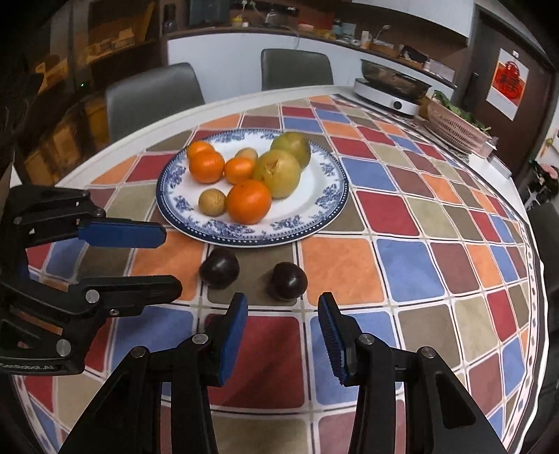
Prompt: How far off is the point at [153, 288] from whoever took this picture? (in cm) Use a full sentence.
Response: By my estimate, the point at [153, 288] is 9.0 centimetres from the camera.

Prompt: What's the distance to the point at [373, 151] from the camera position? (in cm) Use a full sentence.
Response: The point at [373, 151] has a depth from the camera of 32.3 centimetres.

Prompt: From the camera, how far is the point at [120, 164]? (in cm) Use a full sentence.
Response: The photo places the point at [120, 164] at a depth of 25.7 centimetres.

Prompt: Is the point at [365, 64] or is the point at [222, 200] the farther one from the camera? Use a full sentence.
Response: Depth comparison of the point at [365, 64] and the point at [222, 200]: the farther is the point at [365, 64].

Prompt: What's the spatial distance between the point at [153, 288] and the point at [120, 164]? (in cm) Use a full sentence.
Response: The distance separating the point at [153, 288] and the point at [120, 164] is roughly 29.7 centimetres.

